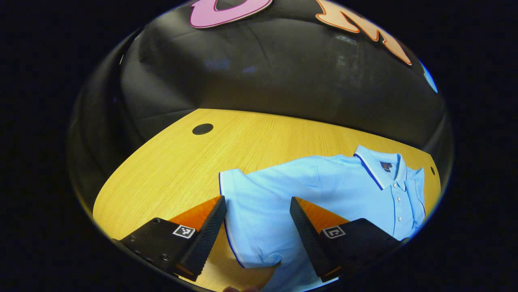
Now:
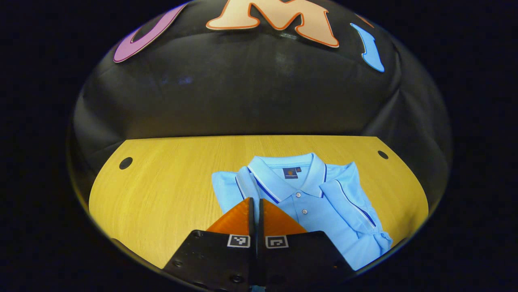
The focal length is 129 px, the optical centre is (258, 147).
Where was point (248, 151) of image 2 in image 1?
[348, 141]
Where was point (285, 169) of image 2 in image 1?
[381, 162]
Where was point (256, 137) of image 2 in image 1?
[349, 130]
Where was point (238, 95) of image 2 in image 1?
[344, 86]
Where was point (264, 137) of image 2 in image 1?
[355, 131]
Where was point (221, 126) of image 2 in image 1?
[321, 112]
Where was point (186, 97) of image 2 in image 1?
[294, 75]
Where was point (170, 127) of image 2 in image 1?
[265, 101]
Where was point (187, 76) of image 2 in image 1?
[299, 55]
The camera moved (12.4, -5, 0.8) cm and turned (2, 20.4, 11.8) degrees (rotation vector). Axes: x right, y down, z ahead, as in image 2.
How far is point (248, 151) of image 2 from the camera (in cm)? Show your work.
In image 1: (348, 141)
Lens distortion: too large to triangulate
Depth ~ 29.2 cm
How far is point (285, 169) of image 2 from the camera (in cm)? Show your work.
In image 1: (381, 162)
Lens distortion: too large to triangulate
Depth ~ 24.6 cm
